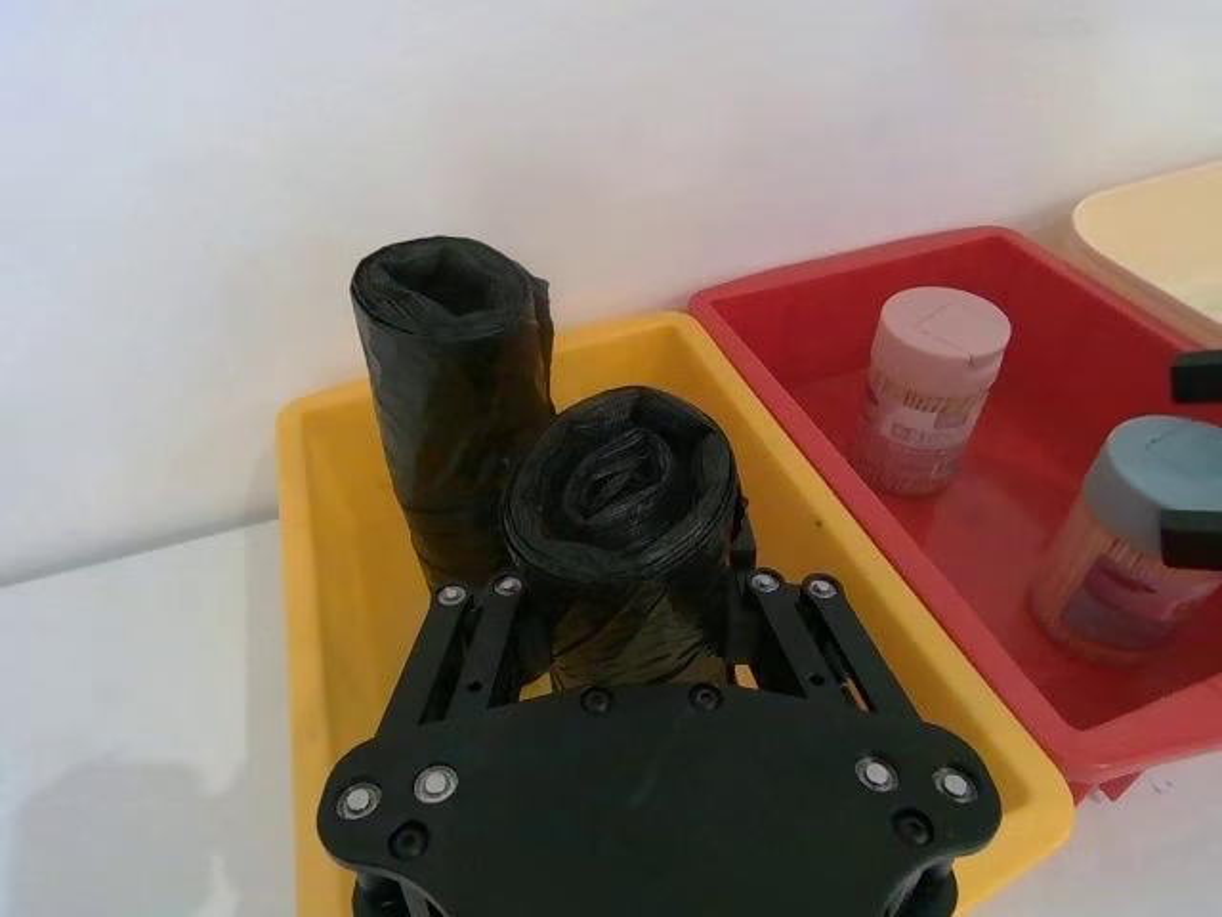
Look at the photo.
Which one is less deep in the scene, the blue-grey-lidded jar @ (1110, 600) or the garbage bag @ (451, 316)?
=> the garbage bag
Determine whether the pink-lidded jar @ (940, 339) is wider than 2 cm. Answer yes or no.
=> yes
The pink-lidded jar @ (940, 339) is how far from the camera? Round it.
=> 30 cm
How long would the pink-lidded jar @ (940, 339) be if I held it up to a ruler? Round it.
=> 9 cm
